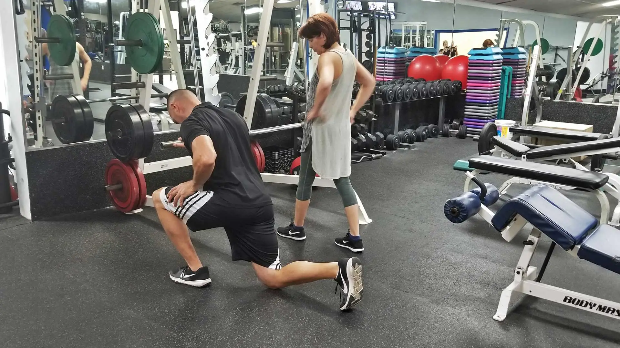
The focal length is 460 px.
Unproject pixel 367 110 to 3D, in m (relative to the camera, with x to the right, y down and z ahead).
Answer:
(0.62, -0.68, 5.00)

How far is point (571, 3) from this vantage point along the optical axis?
927 centimetres

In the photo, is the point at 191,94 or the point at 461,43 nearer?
the point at 191,94

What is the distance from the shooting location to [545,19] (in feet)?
33.0

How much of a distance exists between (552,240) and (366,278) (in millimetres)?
890

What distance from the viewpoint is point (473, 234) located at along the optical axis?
3.04 metres

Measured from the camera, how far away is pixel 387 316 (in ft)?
6.63

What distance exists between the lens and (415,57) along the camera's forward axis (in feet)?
23.7

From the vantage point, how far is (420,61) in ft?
23.3

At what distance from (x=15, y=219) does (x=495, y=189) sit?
3.21 meters

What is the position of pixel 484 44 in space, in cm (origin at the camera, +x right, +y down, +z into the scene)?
(247, -184, 659)

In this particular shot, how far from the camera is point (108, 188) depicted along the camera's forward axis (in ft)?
10.7

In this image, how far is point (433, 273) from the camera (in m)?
2.46

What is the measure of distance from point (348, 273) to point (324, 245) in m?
0.88

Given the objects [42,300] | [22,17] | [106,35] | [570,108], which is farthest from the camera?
[570,108]

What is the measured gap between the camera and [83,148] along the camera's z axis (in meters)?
3.35

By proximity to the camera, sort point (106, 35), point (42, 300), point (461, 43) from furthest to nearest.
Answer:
point (461, 43), point (106, 35), point (42, 300)

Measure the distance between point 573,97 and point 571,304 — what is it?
22.0ft

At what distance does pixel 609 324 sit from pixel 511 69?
208 inches

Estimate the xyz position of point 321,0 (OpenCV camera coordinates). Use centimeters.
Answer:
(9, -134, 359)

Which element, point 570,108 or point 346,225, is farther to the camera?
point 570,108

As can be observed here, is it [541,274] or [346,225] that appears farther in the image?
[346,225]

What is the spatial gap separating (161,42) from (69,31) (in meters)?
0.73
